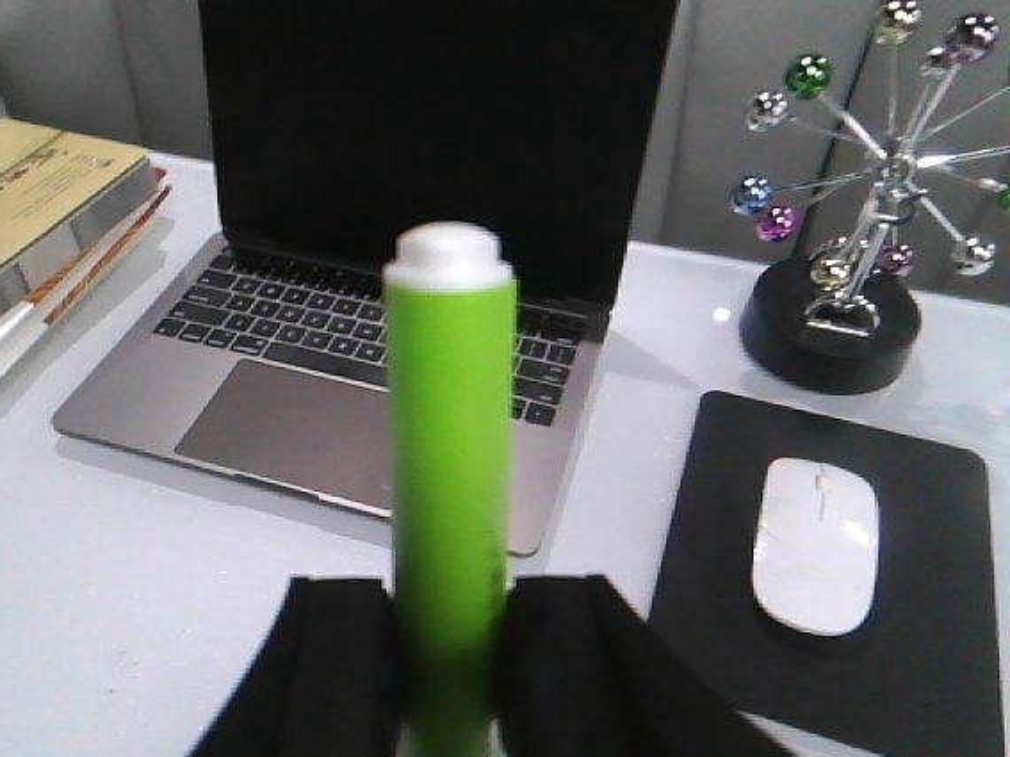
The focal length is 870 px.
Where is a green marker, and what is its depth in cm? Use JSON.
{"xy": [449, 289], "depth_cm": 8.9}
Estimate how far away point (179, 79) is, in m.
0.99
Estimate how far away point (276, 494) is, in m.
0.50
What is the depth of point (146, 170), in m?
0.63
